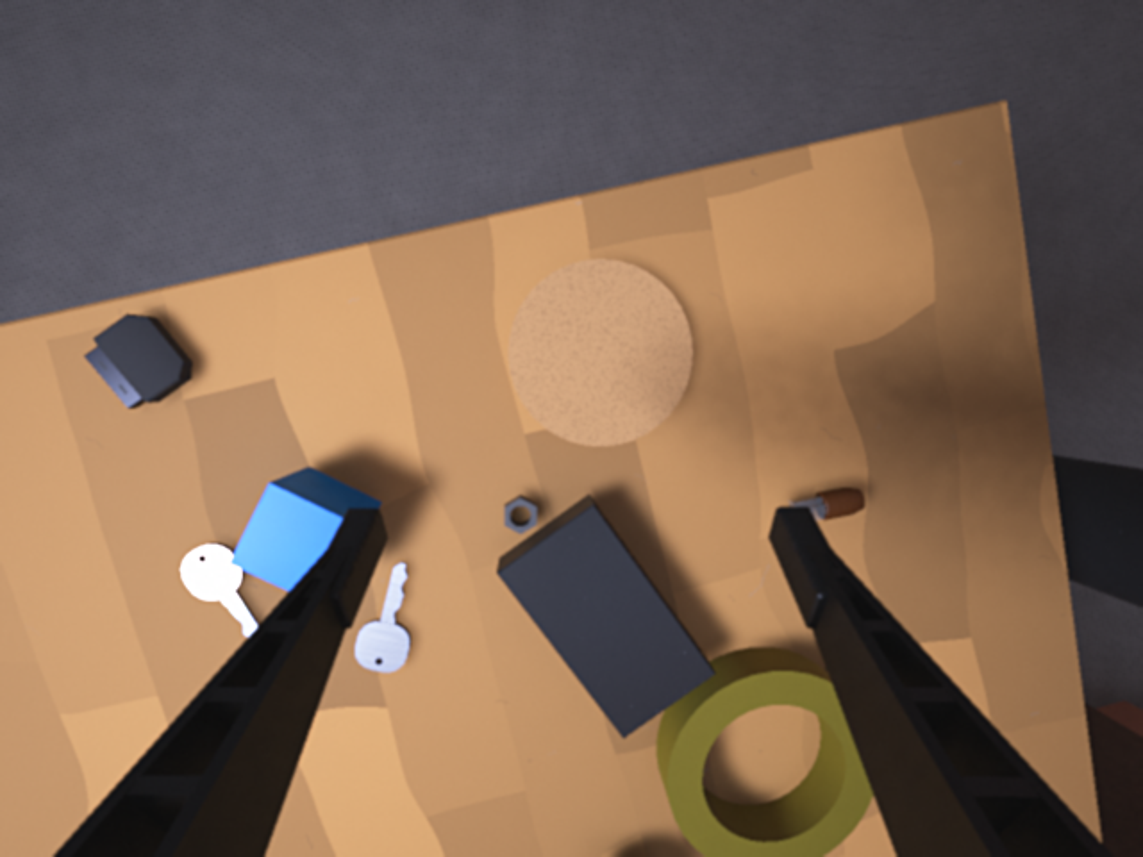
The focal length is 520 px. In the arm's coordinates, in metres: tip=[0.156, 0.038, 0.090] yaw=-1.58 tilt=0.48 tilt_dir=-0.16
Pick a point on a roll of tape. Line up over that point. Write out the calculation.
Roll of tape: at (790, 815)
Going straight down, the gripper lands at: (555, 447)
Offset right in the picture: about 0.125 m
Offset up in the picture: about -0.203 m
Picture right, in the arm's axes = (cos(yaw), sin(yaw)) = (cos(-1.58), sin(-1.58)) = (-0.009, -1.000)
Picture up, in the arm's axes = (-sin(yaw), cos(yaw)) = (1.000, -0.009)
Move = offset right * picture right + offset up * picture up = 0.125 * (-0.009, -1.000) + (-0.203) * (1.000, -0.009) = (-0.204, -0.123) m
Goal = tip + move = (0.156, 0.038) + (-0.204, -0.123) = (-0.048, -0.085) m
Length of the move = sqrt((-0.204)^2 + (-0.123)^2) = 0.238 m
Already lined up (within 0.02 m)? 0.238 >= 0.02, so no
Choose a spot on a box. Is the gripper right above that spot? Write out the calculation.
Box: at (604, 616)
Going straight down, the gripper lands at: (555, 447)
Offset right in the picture: about 0.022 m
Offset up in the picture: about -0.081 m
Picture right, in the arm's axes = (cos(yaw), sin(yaw)) = (cos(-1.58), sin(-1.58)) = (-0.009, -1.000)
Picture up, in the arm's axes = (-sin(yaw), cos(yaw)) = (1.000, -0.009)
Move = offset right * picture right + offset up * picture up = 0.022 * (-0.009, -1.000) + (-0.081) * (1.000, -0.009) = (-0.081, -0.021) m
Goal = tip + move = (0.156, 0.038) + (-0.081, -0.021) = (0.075, 0.017) m
Length of the move = sqrt((-0.081)^2 + (-0.021)^2) = 0.084 m
Lined up (within 0.02 m)? 0.084 >= 0.02, so no
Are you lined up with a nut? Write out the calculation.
Nut: at (511, 522)
Going straight down, the gripper lands at: (555, 447)
Offset right in the picture: about -0.023 m
Offset up in the picture: about -0.036 m
Picture right, in the arm's axes = (cos(yaw), sin(yaw)) = (cos(-1.58), sin(-1.58)) = (-0.009, -1.000)
Picture up, in the arm's axes = (-sin(yaw), cos(yaw)) = (1.000, -0.009)
Move = offset right * picture right + offset up * picture up = -0.023 * (-0.009, -1.000) + (-0.036) * (1.000, -0.009) = (-0.036, 0.023) m
Goal = tip + move = (0.156, 0.038) + (-0.036, 0.023) = (0.120, 0.061) m
Length of the move = sqrt((-0.036)^2 + 0.023^2) = 0.043 m
Lined up (within 0.02 m)? 0.043 >= 0.02, so no
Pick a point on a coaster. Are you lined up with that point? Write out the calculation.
Coaster: at (600, 352)
Going straight down, the gripper lands at: (555, 447)
Offset right in the picture: about 0.023 m
Offset up in the picture: about 0.047 m
Picture right, in the arm's axes = (cos(yaw), sin(yaw)) = (cos(-1.58), sin(-1.58)) = (-0.009, -1.000)
Picture up, in the arm's axes = (-sin(yaw), cos(yaw)) = (1.000, -0.009)
Move = offset right * picture right + offset up * picture up = 0.023 * (-0.009, -1.000) + 0.047 * (1.000, -0.009) = (0.047, -0.023) m
Goal = tip + move = (0.156, 0.038) + (0.047, -0.023) = (0.203, 0.015) m
Length of the move = sqrt(0.047^2 + (-0.023)^2) = 0.052 m
Lined up (within 0.02 m)? 0.052 >= 0.02, so no
